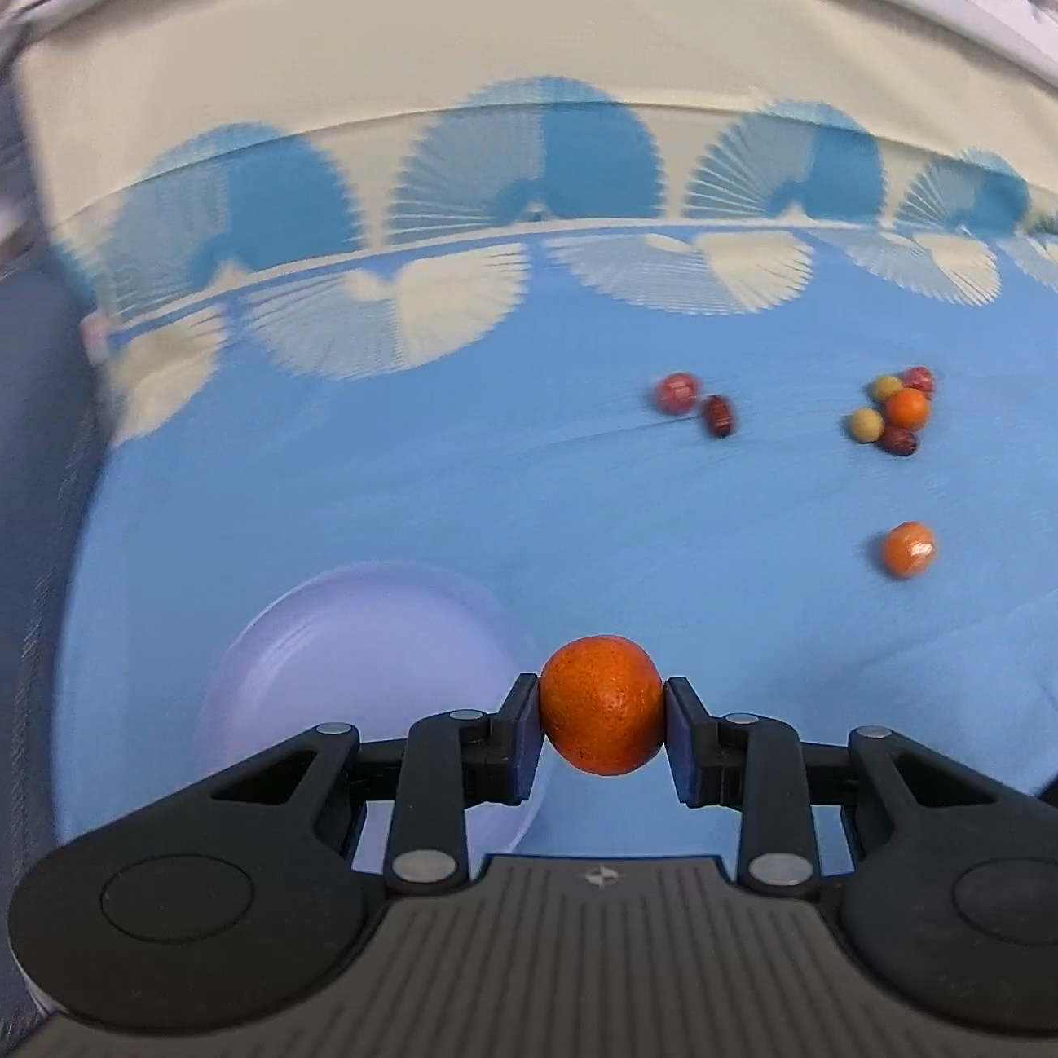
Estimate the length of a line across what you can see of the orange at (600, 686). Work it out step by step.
Actual span ~ 3.4 cm
Edges: (597, 636), (606, 775)
Apparent span = sqrt((606 - 597)**2 + (775 - 636)**2) = 139 px
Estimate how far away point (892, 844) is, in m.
0.06
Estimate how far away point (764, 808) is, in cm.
7.3
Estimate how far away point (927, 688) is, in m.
0.33
